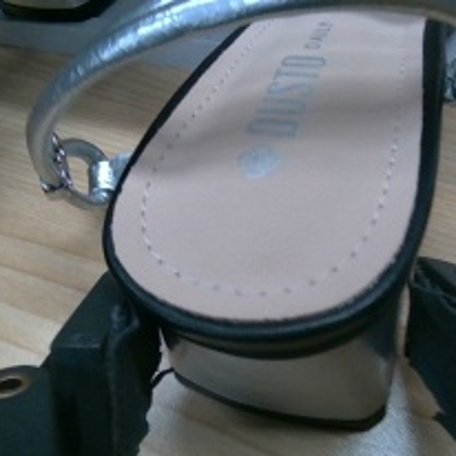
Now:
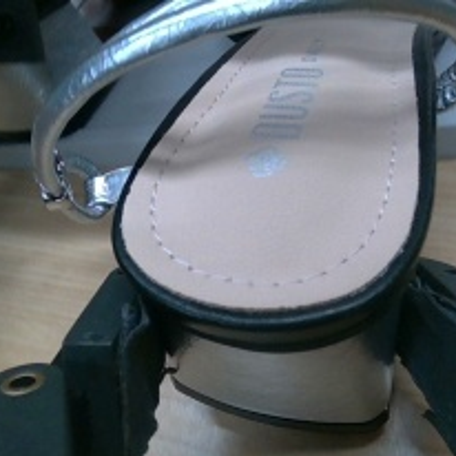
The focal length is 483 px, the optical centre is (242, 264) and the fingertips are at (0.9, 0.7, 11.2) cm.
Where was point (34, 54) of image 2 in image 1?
out of view
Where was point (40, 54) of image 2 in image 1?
out of view
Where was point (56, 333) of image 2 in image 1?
[42, 215]
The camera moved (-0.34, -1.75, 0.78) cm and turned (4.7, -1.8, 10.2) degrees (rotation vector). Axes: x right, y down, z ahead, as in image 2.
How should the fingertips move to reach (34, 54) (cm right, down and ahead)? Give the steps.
Same point in image 1: out of view, so can't triangulate
Depth ≈ 16.4 cm
Right of the camera = (x - centre x) * depth / focal length = (34 - 242) * 16.4 / 483 = -7.1 cm
Down from the camera = (y - centre y) * depth / focal length = (54 - 264) * 16.4 / 483 = -7.1 cm
From the fingertips = (right, down, depth) - fingertips = (-7.1, -7.1, 16.4) - (0.9, 0.7, 11.2) = (-8.0, -7.8, 5.2) cm
If I closed now, would that point be between the fingertips? no
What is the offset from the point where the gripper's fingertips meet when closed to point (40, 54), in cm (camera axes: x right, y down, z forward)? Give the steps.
Same point in image 1: out of view, so can't triangulate
Depth ≈ 16.5 cm
Right of the camera = (x - centre x) * depth / focal length = (40 - 242) * 16.5 / 483 = -6.9 cm
Down from the camera = (y - centre y) * depth / focal length = (54 - 264) * 16.5 / 483 = -7.2 cm
From the fingertips = (right, down, depth) - fingertips = (-6.9, -7.2, 16.5) - (0.9, 0.7, 11.2) = (-7.8, -7.9, 5.3) cm
If I closed now, would that point be between the fingertips? no
